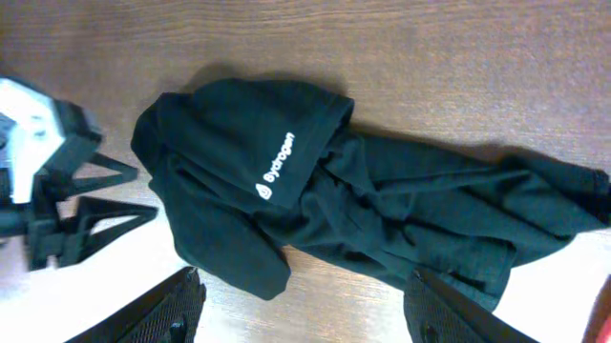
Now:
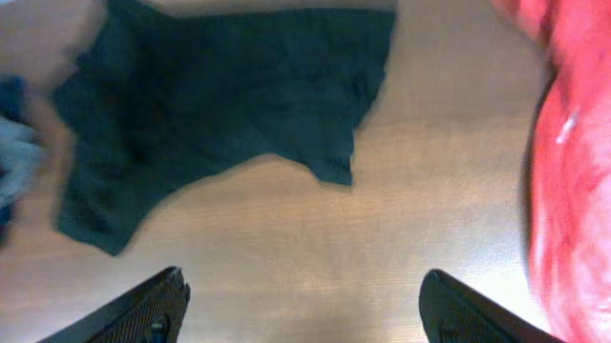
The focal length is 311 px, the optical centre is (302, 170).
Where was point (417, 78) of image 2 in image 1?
[508, 134]
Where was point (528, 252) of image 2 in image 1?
out of view
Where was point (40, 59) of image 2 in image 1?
out of view
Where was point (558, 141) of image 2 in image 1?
out of view
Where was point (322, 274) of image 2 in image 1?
[342, 329]
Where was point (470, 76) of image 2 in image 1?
[583, 147]
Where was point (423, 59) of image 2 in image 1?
[524, 108]
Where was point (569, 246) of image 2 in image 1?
out of view
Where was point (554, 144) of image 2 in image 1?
out of view
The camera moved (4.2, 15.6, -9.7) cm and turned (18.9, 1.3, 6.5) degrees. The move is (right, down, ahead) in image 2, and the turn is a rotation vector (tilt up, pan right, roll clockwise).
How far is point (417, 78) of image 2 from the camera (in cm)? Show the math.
In image 1: (508, 134)
Lens distortion: small
With the camera's turn undone = (508, 134) rotated by (-18.9, -1.3, -6.5) degrees = (499, 214)
Disparity in y = 214 - 78 = 136 px
Pixels from centre = 214 - 170 = 44 px
Depth = (focal length * move down - pixels from centre * move ahead) / disparity = (311 * 15.6 - 44 * (-9.7)) / 136 = (4851.6 - (-426.8)) / 136 = 5278.4 / 136 = 38.8 cm
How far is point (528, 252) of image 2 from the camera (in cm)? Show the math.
In image 1: out of view, so can't triangulate
Estimated depth: about 32.9 cm
